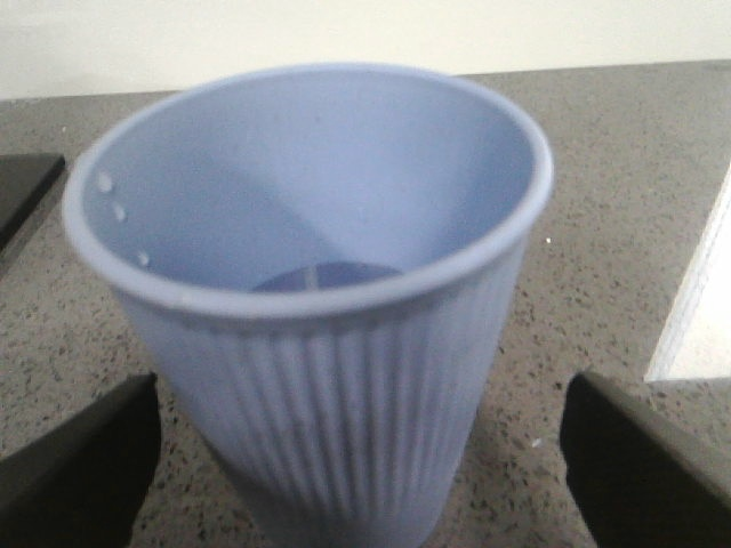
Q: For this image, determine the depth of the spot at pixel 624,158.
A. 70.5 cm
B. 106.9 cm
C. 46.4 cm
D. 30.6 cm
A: D.
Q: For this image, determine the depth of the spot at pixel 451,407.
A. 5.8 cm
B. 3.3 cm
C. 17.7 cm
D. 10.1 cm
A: D.
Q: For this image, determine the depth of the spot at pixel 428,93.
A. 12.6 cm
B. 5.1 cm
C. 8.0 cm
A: A.
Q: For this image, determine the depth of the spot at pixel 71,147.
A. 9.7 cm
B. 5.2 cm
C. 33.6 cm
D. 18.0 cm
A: C.
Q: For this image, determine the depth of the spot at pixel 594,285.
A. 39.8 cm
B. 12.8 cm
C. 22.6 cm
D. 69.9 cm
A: C.
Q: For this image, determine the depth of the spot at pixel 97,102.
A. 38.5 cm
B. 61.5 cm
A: A.
